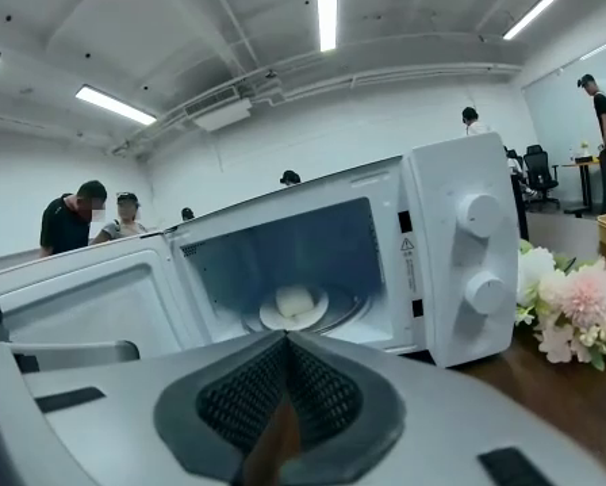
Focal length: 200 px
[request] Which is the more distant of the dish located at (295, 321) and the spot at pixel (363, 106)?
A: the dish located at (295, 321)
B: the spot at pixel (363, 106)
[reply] B
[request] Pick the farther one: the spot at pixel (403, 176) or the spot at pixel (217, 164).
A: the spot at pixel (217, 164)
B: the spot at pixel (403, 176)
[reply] A
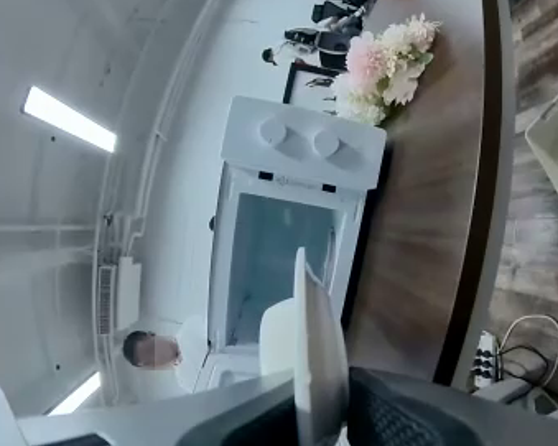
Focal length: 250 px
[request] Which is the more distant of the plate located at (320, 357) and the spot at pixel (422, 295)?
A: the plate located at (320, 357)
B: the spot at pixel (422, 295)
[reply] B
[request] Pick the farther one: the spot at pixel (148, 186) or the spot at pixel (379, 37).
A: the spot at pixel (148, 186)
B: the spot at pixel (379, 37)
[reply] A
